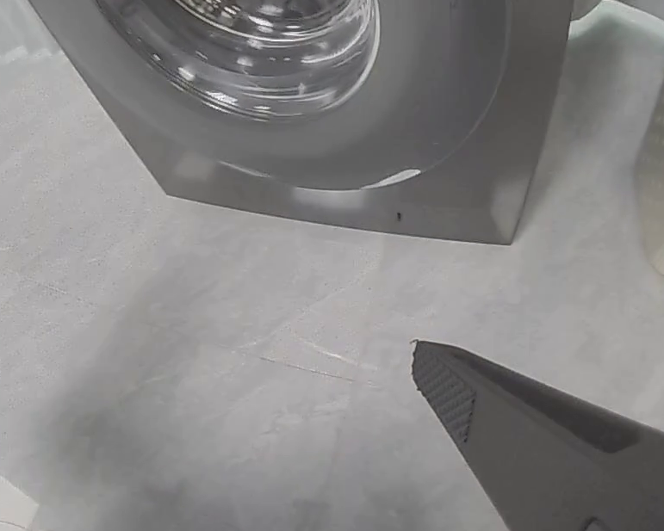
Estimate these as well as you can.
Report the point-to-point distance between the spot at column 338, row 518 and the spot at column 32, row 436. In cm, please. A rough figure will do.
Roughly 49 cm.
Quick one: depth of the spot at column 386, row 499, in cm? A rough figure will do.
Roughly 57 cm.
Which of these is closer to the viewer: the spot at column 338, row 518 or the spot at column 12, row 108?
The spot at column 338, row 518.
